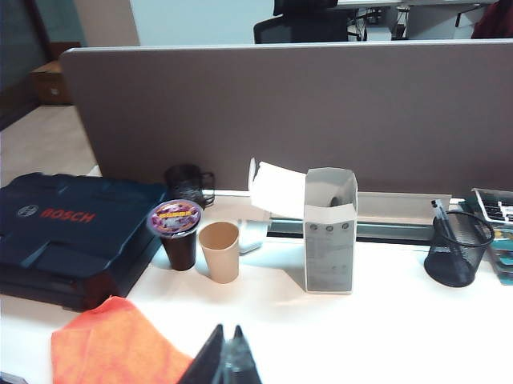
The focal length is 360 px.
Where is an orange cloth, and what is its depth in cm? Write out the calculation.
Position in the image: (116, 344)
Endpoints: (50, 340), (168, 340)
Size in the image = 168 - 50 = 118 px
Real size ~ 19.0 cm
Depth = focal length * real size / size in the image = 360 * 19.0 / 118 = 58.0 cm
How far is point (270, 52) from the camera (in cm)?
66.3
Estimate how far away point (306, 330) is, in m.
0.57
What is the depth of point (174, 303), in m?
0.63
